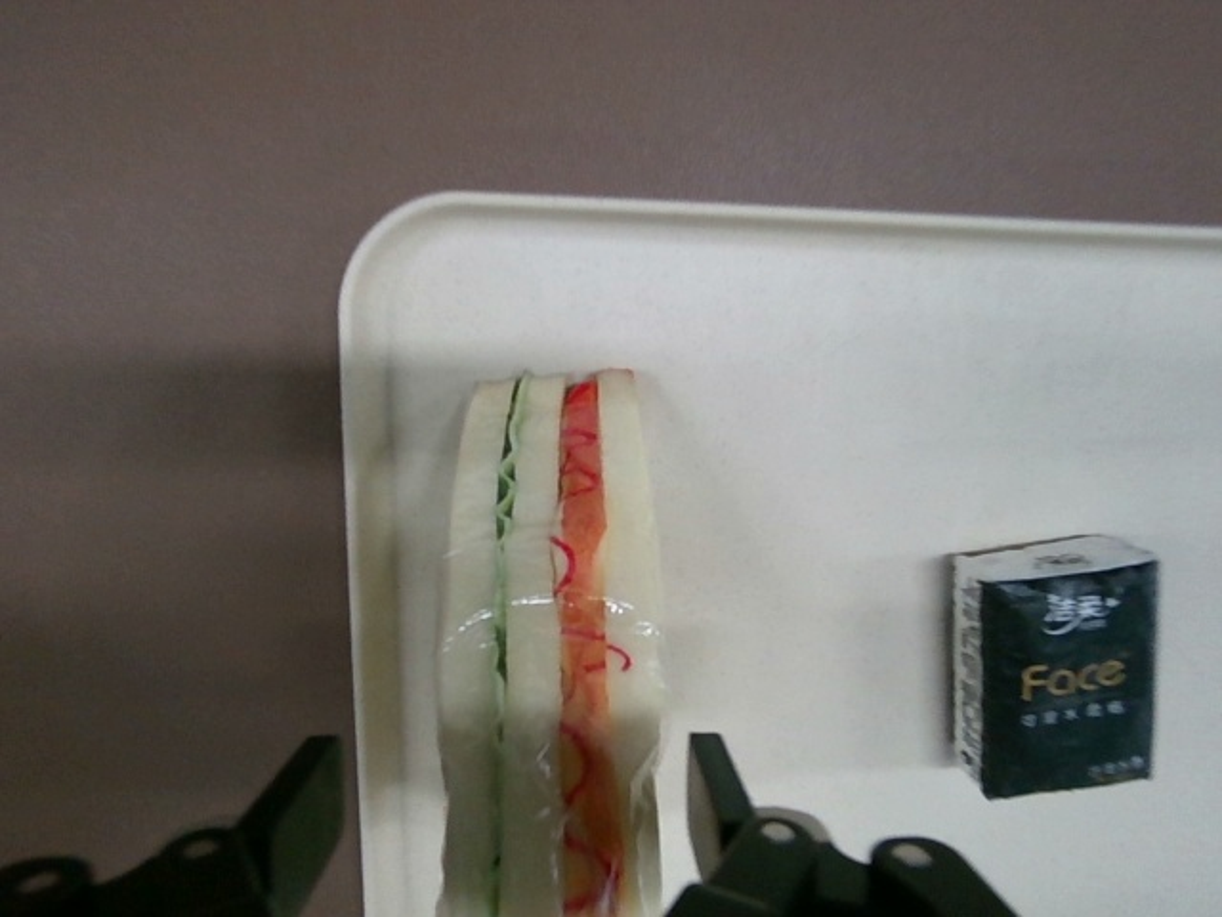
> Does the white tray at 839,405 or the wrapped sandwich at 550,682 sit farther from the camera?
I think the white tray.
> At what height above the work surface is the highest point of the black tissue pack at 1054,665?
Its top is 32 millimetres up.
